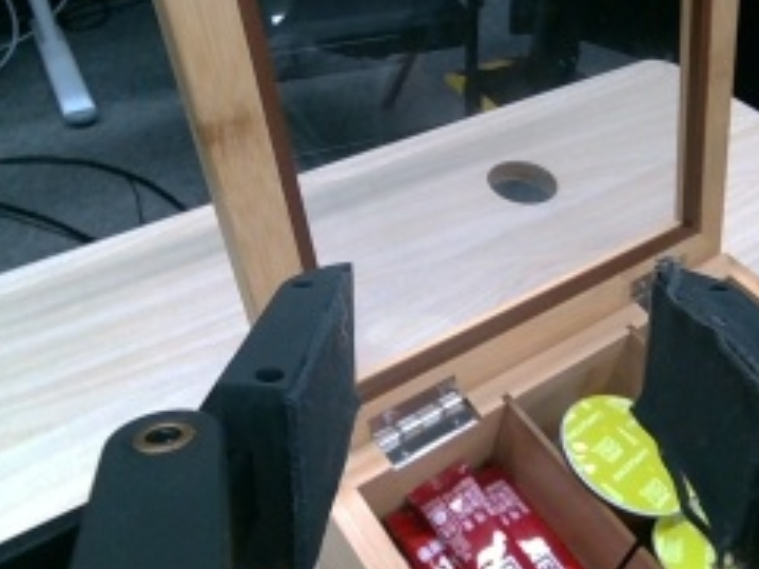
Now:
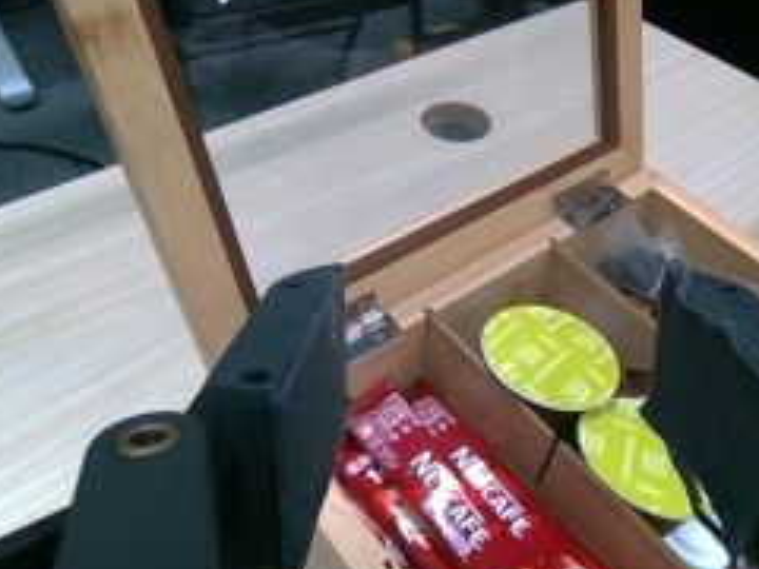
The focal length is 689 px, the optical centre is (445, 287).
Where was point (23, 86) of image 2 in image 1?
[85, 104]
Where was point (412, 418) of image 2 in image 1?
[486, 507]
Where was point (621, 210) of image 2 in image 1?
hidden
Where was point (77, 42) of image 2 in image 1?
[203, 141]
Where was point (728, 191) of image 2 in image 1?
out of view
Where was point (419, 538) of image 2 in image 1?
out of view
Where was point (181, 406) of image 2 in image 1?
hidden
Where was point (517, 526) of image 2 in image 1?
out of view
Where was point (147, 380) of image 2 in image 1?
hidden
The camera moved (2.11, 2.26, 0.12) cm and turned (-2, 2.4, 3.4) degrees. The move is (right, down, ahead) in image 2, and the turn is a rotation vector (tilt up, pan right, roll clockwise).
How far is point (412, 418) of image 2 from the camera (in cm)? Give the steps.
In image 1: (486, 507)
Lens distortion: small
Without the rotation = (486, 507) rotated by (2, -2.4, -3.4) degrees = (469, 478)
Shift in y = 478 - 418 = 60 px
Pixels from centre = 478 - 287 = 191 px
Depth = (focal length * move down - pixels from centre * move ahead) / shift = (689 * 2.26 - 191 * 0.12) / 60 = (1557.14 - 22.92) / 60 = 1534.22 / 60 = 25.6 cm
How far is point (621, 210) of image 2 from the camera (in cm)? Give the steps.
In image 1: hidden, so can't triangulate
Depth: about 32.3 cm
